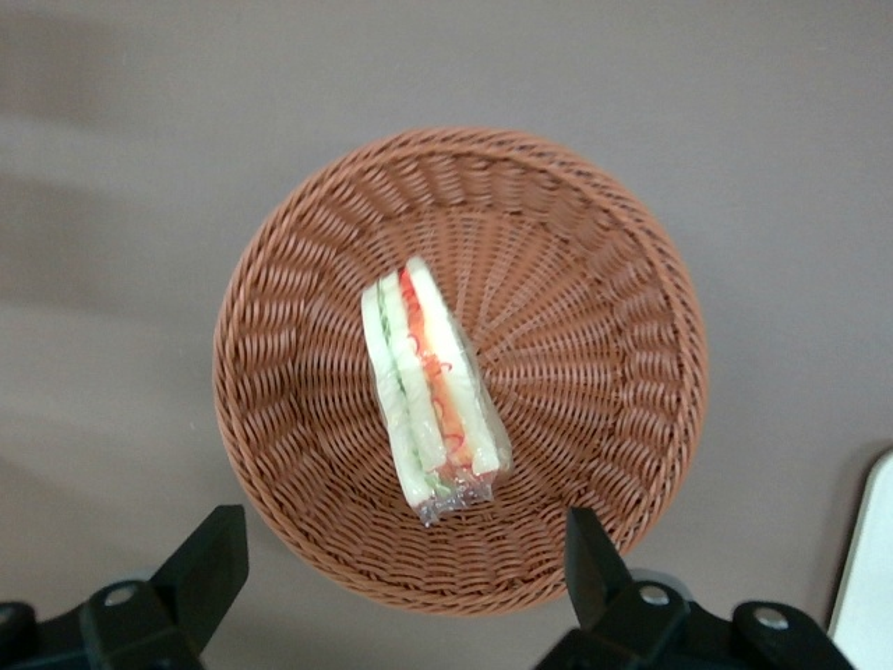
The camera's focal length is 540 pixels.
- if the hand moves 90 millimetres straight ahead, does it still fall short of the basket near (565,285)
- Yes.
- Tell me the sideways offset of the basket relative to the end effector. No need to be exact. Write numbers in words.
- Right: eighty-eight millimetres.
